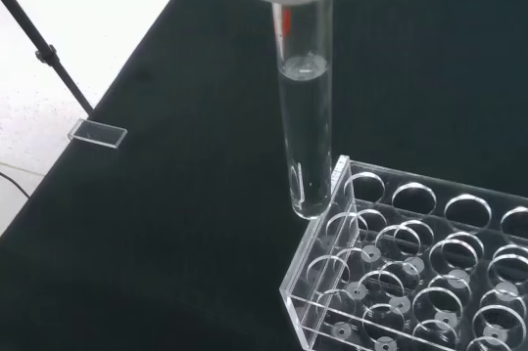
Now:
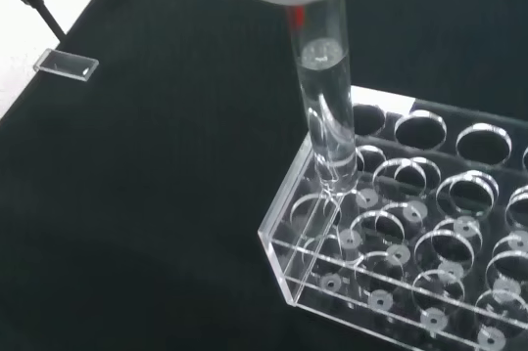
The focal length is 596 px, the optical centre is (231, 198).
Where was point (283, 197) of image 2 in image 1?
[300, 259]
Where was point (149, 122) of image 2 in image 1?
[174, 186]
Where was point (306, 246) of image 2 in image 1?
[319, 300]
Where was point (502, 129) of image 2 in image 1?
[482, 199]
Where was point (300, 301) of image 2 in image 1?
[314, 347]
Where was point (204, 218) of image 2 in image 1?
[226, 273]
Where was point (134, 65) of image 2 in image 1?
[159, 134]
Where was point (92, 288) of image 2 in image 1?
[128, 337]
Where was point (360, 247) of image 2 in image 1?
[367, 299]
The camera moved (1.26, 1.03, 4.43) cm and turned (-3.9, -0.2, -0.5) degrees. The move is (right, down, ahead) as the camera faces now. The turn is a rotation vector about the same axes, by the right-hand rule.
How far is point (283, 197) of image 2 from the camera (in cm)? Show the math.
Match in image 1: (300, 259)
Lens distortion: small
Corrected for the turn = (300, 259) rotated by (3.9, 0.2, 0.5) degrees = (301, 219)
Shift in y = 219 - 197 = 22 px
Pixels from centre = 219 - 198 = 21 px
Depth = (focal length * move down - pixels from centre * move ahead) / shift = (596 * 1.03 - 21 * 4.43) / 22 = (613.88 - 93.03) / 22 = 520.85 / 22 = 23.7 cm
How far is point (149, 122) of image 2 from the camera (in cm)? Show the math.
Match in image 1: (174, 186)
Lens distortion: small
Corrected for the turn = (174, 186) rotated by (3.9, 0.2, 0.5) degrees = (176, 145)
Shift in x = 176 - 149 = 27 px
Pixels from centre = 176 - 231 = -55 px
Depth = (focal length * move right - pixels from centre * move ahead) / shift = (596 * 1.26 - (-55) * 4.43) / 27 = (750.96 - (-243.65)) / 27 = 994.61 / 27 = 36.8 cm
